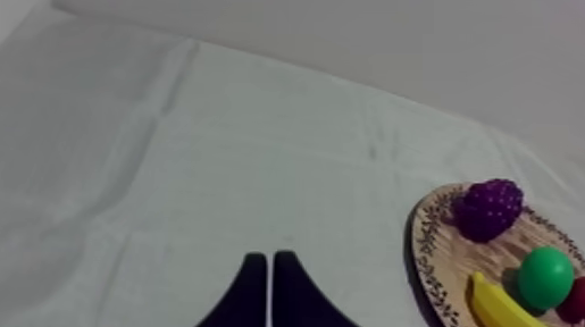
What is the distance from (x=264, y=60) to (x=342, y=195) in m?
0.290

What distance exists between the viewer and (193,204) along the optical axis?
38.9 cm

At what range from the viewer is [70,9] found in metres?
0.614

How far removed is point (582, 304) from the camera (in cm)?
39.5

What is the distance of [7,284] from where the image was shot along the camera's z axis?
0.263m

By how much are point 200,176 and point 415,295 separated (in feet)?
0.768

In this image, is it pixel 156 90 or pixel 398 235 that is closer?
pixel 398 235

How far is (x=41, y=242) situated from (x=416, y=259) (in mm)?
331

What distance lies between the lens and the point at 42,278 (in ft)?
0.914

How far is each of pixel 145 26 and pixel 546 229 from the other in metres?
0.672

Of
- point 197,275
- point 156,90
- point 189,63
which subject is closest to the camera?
point 197,275

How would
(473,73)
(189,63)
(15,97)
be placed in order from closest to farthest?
(15,97) → (189,63) → (473,73)

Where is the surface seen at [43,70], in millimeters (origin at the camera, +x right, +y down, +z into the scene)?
(-308, -119, 477)

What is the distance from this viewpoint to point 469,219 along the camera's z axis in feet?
1.519

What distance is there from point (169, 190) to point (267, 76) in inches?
11.29

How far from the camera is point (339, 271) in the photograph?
1.257 ft

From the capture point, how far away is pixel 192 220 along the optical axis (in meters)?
0.374

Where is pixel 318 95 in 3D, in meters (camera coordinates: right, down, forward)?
(0.038, -0.096, 0.624)

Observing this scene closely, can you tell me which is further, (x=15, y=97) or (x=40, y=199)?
(x=15, y=97)

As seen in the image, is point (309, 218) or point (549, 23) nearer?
point (309, 218)

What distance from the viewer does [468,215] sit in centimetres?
46.2

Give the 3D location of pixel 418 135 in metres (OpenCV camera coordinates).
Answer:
(0.187, -0.042, 0.633)

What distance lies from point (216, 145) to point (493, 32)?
0.503m
